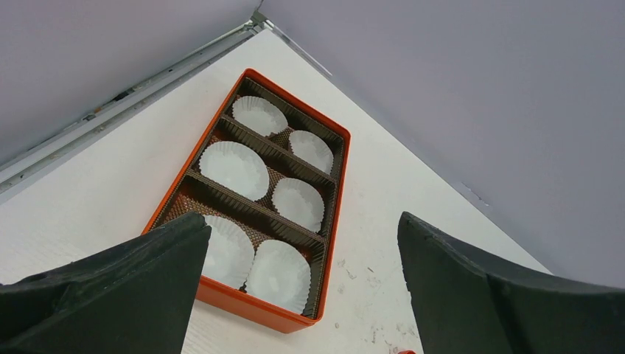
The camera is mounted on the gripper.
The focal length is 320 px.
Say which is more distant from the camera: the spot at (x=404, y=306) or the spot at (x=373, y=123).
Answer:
spot at (x=373, y=123)
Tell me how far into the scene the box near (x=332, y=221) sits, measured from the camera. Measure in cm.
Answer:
42.6
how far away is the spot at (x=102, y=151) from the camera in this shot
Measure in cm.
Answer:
35.6
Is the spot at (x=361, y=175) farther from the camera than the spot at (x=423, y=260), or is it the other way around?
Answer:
spot at (x=361, y=175)
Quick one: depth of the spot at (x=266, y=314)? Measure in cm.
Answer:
32.7
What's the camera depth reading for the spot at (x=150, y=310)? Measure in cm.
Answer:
9.7
